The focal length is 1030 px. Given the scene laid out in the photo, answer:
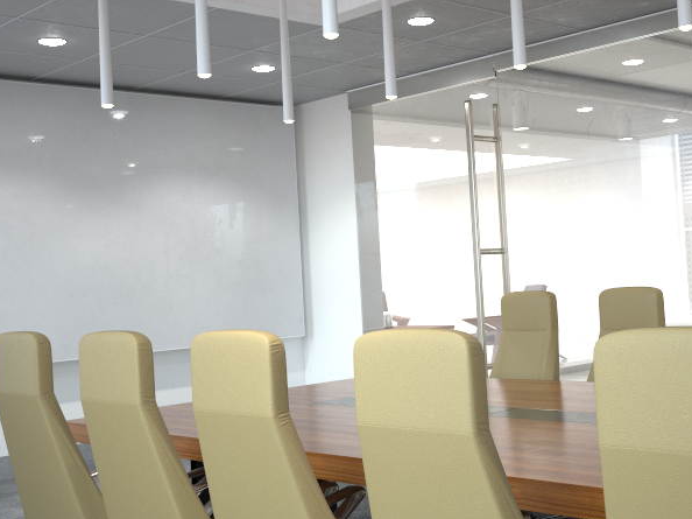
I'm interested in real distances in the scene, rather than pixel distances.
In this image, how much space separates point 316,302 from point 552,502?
8.18 m

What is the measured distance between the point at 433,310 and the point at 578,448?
621 centimetres

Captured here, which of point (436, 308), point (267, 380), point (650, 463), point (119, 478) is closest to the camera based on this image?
point (650, 463)

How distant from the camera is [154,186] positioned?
1007cm

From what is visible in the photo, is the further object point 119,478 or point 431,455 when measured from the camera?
point 119,478

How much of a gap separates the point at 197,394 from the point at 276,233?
7591 millimetres

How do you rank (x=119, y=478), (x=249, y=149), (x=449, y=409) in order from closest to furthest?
(x=449, y=409)
(x=119, y=478)
(x=249, y=149)

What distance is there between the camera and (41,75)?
9.28 m

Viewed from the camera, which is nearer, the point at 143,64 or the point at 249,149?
the point at 143,64

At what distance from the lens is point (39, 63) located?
8.82 metres

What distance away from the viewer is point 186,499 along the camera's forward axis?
12.4ft

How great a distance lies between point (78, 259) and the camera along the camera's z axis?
952 centimetres

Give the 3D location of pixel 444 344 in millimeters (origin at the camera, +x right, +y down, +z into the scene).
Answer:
(250, 215, 2608)

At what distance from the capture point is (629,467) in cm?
221

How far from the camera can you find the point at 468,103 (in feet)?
30.2

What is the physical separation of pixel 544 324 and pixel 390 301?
375cm

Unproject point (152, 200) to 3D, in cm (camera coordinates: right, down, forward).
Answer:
(-185, -57, 1004)

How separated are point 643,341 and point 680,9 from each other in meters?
3.01

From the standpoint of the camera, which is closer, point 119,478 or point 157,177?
point 119,478

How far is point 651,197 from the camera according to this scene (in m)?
8.04

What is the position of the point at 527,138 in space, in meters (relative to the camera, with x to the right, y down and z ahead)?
(1.59, -1.06, 8.97)

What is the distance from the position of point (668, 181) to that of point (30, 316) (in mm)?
5511

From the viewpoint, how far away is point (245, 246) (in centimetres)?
1073
